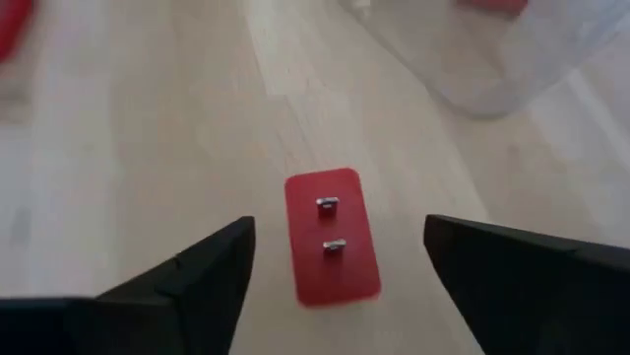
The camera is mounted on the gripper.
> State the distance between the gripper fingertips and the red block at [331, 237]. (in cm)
0.6 cm
